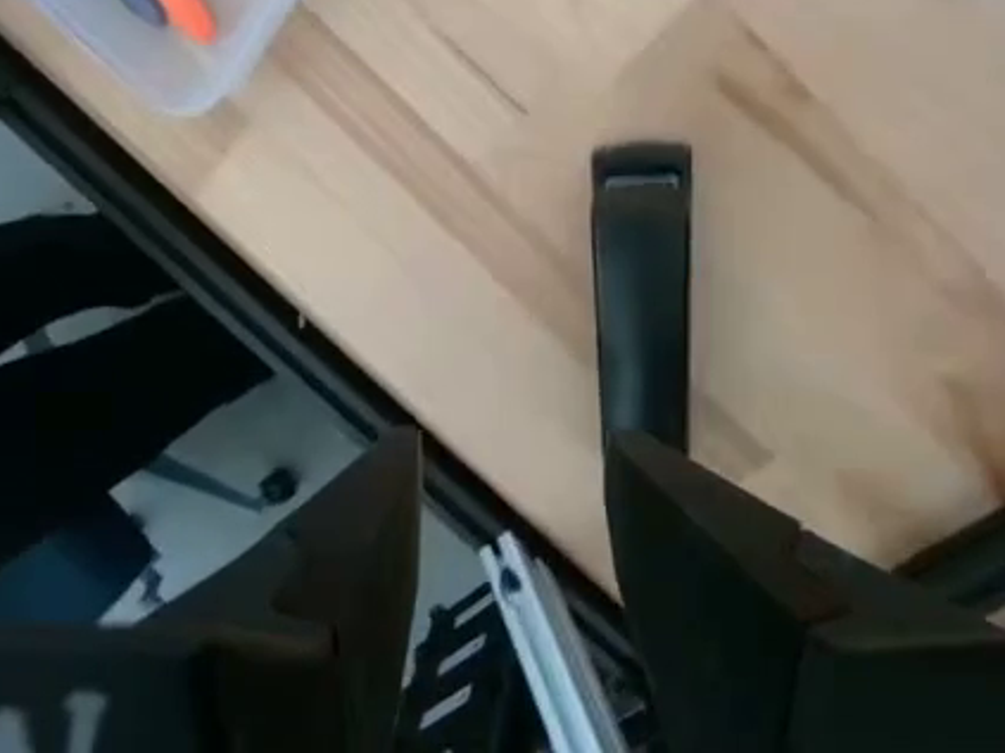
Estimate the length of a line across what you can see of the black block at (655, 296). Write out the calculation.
Actual size ~ 2.8 cm
Edges: (595, 296), (690, 296)
Size in the image = 690 - 595 = 95 px
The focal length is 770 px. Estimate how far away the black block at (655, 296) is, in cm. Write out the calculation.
Distance from the camera = focal length * actual size / size in the image = 770 * 2.8 / 95 = 22.7 cm
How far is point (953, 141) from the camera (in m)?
0.238
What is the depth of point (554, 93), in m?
0.263
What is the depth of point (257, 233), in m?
0.314
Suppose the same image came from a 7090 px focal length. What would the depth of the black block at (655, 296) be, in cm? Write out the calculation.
Distance from the camera = focal length * actual size / size in the image = 7090 * 2.8 / 95 = 209.0 cm
